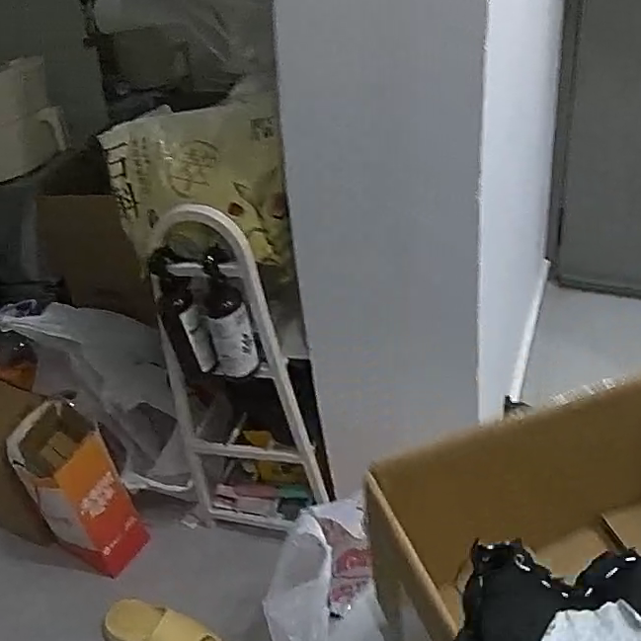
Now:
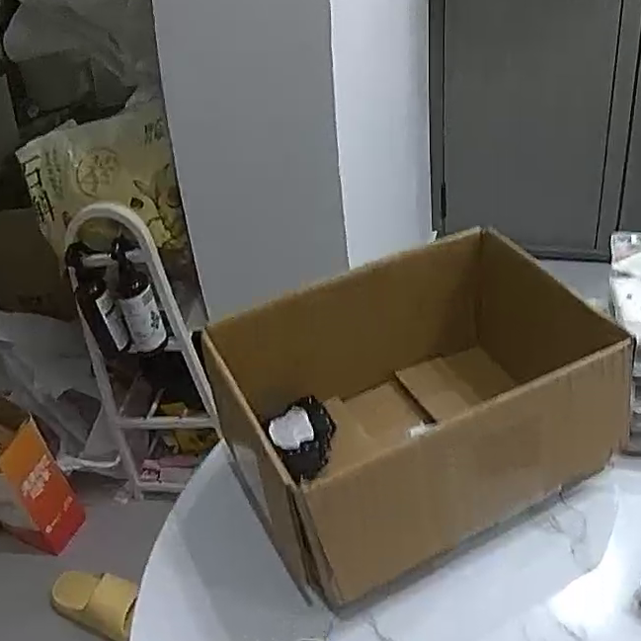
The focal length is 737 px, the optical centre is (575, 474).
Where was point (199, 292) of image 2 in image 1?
[298, 315]
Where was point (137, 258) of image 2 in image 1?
[232, 272]
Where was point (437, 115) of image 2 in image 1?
[561, 136]
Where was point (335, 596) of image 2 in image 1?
out of view
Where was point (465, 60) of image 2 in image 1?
[597, 81]
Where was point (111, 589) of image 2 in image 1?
[173, 628]
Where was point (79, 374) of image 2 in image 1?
[154, 385]
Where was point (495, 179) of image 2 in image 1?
[616, 211]
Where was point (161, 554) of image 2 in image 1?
out of view
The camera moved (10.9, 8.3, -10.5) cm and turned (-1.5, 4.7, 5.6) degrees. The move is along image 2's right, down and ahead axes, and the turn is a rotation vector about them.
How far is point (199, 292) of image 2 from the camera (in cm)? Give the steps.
Same point in image 1: (298, 315)
Lens distortion: too large to triangulate
Depth by eye ≈ 103.3 cm
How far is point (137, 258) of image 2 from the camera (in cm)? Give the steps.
Same point in image 1: (232, 272)
Lens distortion: too large to triangulate
Depth by eye ≈ 92.0 cm
